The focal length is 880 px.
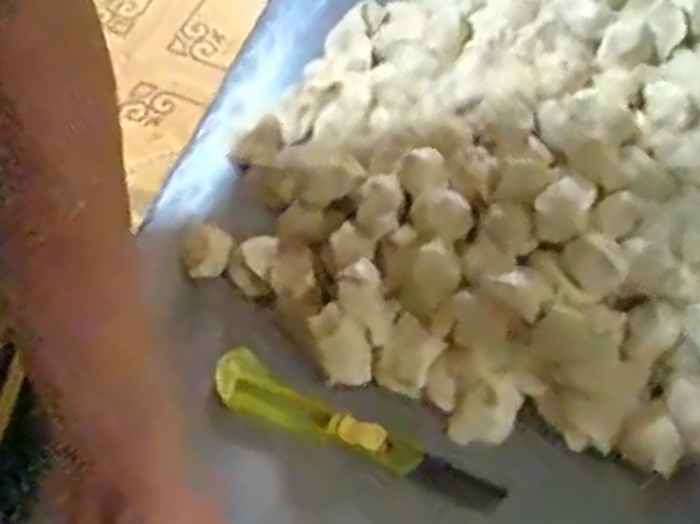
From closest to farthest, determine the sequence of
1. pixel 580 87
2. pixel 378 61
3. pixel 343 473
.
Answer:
1. pixel 343 473
2. pixel 580 87
3. pixel 378 61

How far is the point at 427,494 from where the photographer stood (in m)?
0.498

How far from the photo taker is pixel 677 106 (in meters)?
0.574

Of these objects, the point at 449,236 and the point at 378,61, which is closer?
the point at 449,236

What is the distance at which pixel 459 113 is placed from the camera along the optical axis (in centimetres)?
58.1

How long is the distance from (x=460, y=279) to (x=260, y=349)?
13.2 cm

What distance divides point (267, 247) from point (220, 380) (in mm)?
99

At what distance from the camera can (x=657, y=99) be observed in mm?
574

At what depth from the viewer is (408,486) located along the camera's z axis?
50.0 cm

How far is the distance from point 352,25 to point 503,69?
0.138m

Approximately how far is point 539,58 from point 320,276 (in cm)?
21.2

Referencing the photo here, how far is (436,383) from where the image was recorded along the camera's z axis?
519mm

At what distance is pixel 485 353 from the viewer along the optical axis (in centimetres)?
51.4

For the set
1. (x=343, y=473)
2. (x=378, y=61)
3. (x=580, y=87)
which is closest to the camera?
(x=343, y=473)

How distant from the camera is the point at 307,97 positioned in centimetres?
64.7

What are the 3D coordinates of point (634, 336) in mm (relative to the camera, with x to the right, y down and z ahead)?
(172, 45, 515)

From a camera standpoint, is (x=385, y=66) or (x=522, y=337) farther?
(x=385, y=66)

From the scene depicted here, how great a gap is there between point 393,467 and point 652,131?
272 mm

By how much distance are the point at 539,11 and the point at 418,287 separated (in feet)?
0.760

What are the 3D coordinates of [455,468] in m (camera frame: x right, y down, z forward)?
(0.062, 0.122, 0.506)

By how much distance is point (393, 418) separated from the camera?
0.522 metres

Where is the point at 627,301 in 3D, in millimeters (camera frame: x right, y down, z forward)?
(168, 24, 518)

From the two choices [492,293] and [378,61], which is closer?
[492,293]
